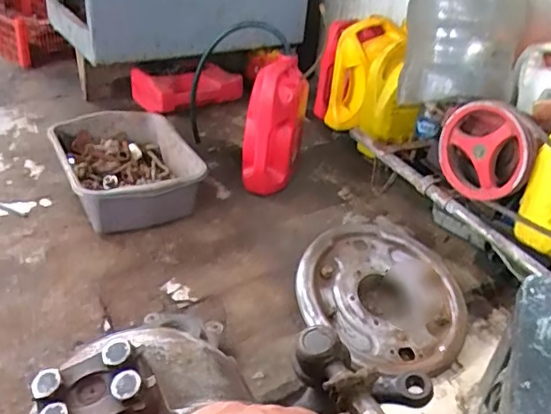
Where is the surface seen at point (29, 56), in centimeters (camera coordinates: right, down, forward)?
(-64.1, -39.1, 146.9)

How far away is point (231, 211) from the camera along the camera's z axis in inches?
45.04

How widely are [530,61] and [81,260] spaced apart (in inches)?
35.73

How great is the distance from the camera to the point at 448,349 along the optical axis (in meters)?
0.919

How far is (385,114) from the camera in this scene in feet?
4.144

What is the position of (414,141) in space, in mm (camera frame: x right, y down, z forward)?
(307, -144, 1245)

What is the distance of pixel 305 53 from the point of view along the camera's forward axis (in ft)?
4.535

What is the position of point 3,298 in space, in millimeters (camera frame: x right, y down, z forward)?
(-430, 144, 893)

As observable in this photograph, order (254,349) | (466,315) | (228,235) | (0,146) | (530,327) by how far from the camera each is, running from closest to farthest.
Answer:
(530,327)
(254,349)
(466,315)
(228,235)
(0,146)

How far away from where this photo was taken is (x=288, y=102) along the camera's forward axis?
1068 mm

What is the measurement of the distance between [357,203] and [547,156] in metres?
0.403

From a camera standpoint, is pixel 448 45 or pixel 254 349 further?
pixel 448 45

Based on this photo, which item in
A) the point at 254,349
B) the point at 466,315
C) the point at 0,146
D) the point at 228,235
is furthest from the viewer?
the point at 0,146

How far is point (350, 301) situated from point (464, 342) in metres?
0.202

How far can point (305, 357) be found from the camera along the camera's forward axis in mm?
467

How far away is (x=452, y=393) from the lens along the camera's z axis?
0.857 meters

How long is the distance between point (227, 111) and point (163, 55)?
0.240m

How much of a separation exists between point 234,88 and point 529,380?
1005mm

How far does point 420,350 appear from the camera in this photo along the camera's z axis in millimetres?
907

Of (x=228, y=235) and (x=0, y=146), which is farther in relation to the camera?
(x=0, y=146)

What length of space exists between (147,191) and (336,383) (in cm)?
66.3

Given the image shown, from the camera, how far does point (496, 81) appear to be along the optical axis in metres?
1.050
